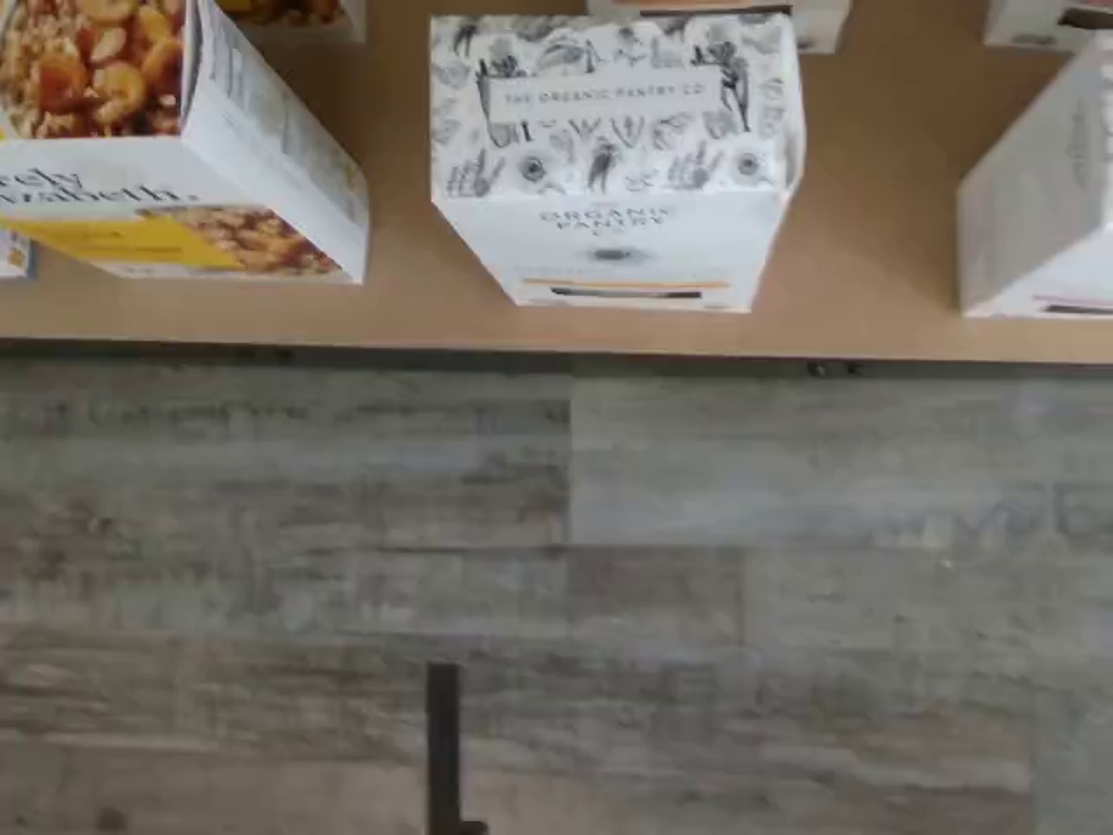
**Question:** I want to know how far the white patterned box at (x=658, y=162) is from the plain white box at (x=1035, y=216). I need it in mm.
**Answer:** 160 mm.

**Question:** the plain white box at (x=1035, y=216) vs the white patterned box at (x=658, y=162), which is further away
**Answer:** The plain white box.

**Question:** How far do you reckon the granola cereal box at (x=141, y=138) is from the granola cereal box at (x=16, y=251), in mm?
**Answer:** 244 mm.

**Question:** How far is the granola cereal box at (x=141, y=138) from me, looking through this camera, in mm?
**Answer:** 345 mm.

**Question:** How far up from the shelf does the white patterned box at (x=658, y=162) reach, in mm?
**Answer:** 192 mm.

